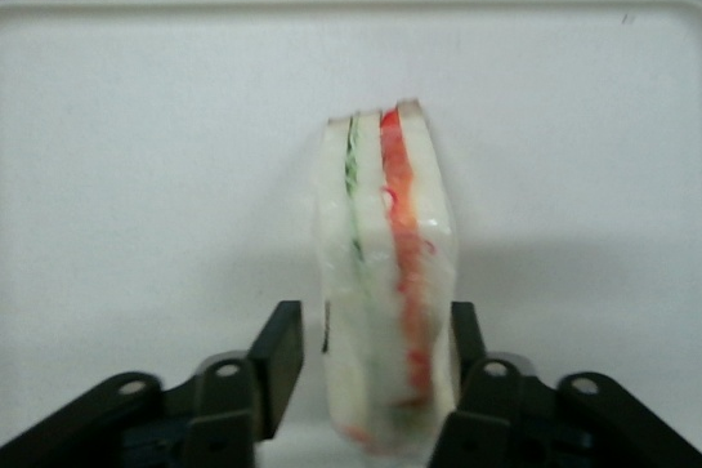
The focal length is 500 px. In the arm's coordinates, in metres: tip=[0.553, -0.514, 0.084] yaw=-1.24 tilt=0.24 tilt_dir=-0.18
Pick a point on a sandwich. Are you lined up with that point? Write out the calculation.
Sandwich: at (388, 276)
Where the gripper would land: (378, 325)
Error right in the picture ≈ 0.003 m
Error up in the picture ≈ 0.016 m
Picture right, in the arm's axes = (cos(yaw), sin(yaw)) = (cos(-1.24), sin(-1.24)) = (0.325, -0.946)
Picture up, in the arm's axes = (-sin(yaw), cos(yaw)) = (0.946, 0.325)
Move = error right · picture right + error up · picture up = 0.003 · (0.325, -0.946) + 0.016 · (0.946, 0.325) = (0.016, 0.002) m
Target = tip + move = (0.553, -0.514) + (0.016, 0.002) = (0.569, -0.512) m
Length of the move = √(0.016² + 0.002²) = 0.016 m
Lined up (within 0.02 m)? 0.016 < 0.02, so yes
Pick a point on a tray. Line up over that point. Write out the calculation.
Tray: at (155, 107)
Where the gripper would land: (378, 325)
Error right in the picture ≈ -0.100 m
Error up in the picture ≈ 0.083 m
Picture right, in the arm's axes = (cos(yaw), sin(yaw)) = (cos(-1.24), sin(-1.24)) = (0.325, -0.946)
Picture up, in the arm's axes = (-sin(yaw), cos(yaw)) = (0.946, 0.325)
Move = error right · picture right + error up · picture up = -0.100 · (0.325, -0.946) + 0.083 · (0.946, 0.325) = (0.046, 0.122) m
Target = tip + move = (0.553, -0.514) + (0.046, 0.122) = (0.599, -0.392) m
Length of the move = √(0.046² + 0.122²) = 0.130 m
Already lined up (within 0.02 m)? 0.130 ≥ 0.02, so no
